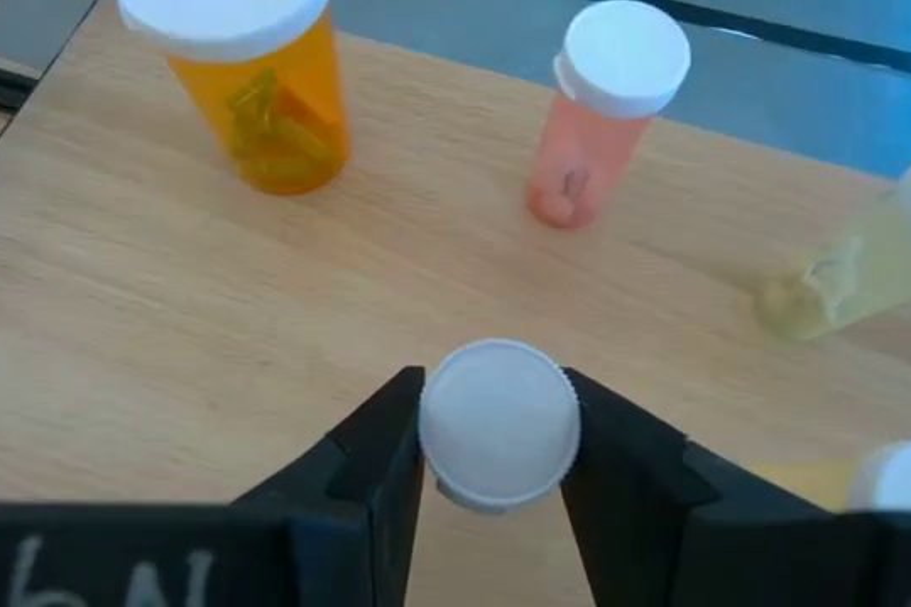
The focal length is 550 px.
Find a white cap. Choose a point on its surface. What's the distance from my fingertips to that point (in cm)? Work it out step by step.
Where the fingertips would meet: pixel (491, 396), depth ~ 10.9 cm
White cap: pixel (501, 426), depth ~ 8.9 cm
Ahead = object depth - fingertip depth = 8.9 - 10.9 = -2.0 cm
Right of the fingertips ~ 0.0 cm
Down from the fingertips ~ 0.2 cm
Distance = sqrt(ahead**2 + right**2 + down**2) = sqrt((-2.0)**2 + 0.0**2 + 0.2**2) = 2.0 cm
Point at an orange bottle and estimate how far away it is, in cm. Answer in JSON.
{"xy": [245, 46], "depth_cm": 11.3}
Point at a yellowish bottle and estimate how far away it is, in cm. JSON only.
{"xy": [903, 251], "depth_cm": 11.1}
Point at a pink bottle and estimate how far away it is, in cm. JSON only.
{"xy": [626, 54], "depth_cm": 11.1}
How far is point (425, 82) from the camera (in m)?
0.180
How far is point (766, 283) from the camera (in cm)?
15.8
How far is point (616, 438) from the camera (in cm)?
7.7
